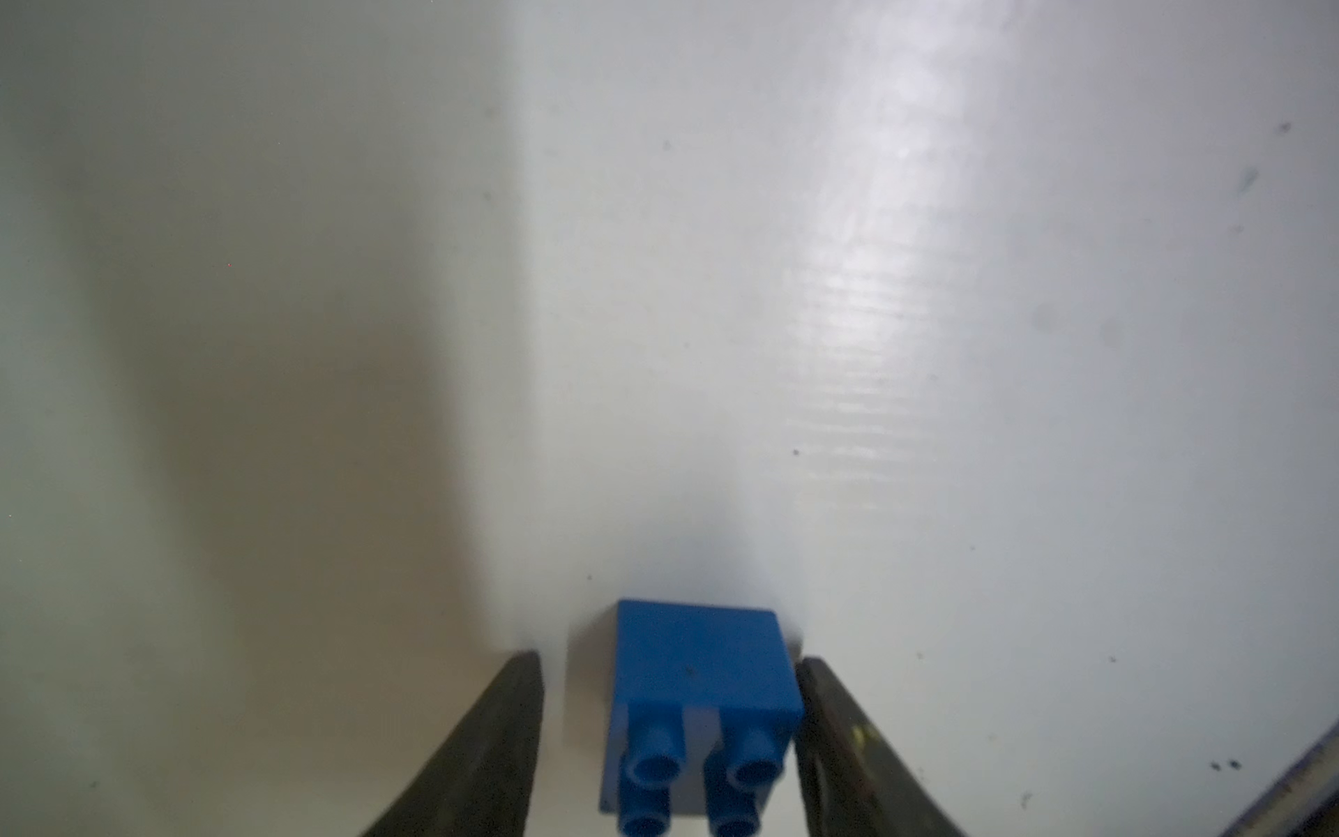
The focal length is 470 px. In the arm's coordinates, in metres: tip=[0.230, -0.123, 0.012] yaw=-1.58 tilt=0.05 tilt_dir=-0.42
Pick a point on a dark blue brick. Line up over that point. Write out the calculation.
Dark blue brick: at (706, 675)
Going straight down, the gripper lands at: (667, 680)
Offset right in the image ≈ 0.007 m
Offset up in the image ≈ 0.016 m
Image right, in the arm's axes = (cos(yaw), sin(yaw)) = (cos(-1.58), sin(-1.58)) = (-0.009, -1.000)
Image up, in the arm's axes = (-sin(yaw), cos(yaw)) = (1.000, -0.009)
Move = offset right × image right + offset up × image up = 0.007 × (-0.009, -1.000) + 0.016 × (1.000, -0.009) = (0.016, -0.007) m
New position = tip + move = (0.230, -0.123) + (0.016, -0.007) = (0.246, -0.130) m
Length of the move = √(0.016² + (-0.007)²) = 0.017 m
Already lined up (within 0.02 m)? 0.017 < 0.02, so yes
